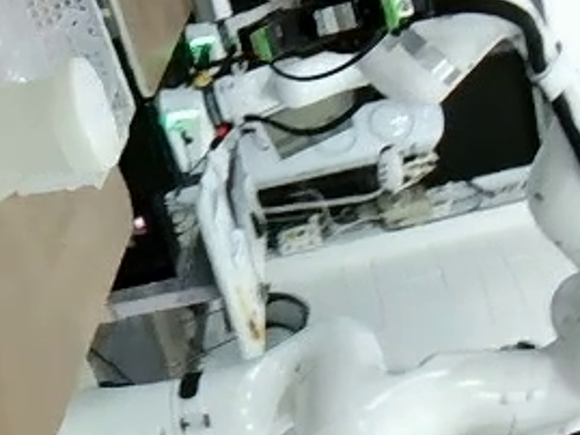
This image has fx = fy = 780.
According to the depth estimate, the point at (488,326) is four hundred four centimetres from the camera.
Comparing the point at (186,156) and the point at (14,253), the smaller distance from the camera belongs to the point at (14,253).
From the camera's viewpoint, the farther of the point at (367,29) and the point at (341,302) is the point at (341,302).
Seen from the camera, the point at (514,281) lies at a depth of four hundred thirty-two centimetres.
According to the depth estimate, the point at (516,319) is four hundred one centimetres from the camera.
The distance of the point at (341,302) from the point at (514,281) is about one hundred three centimetres.
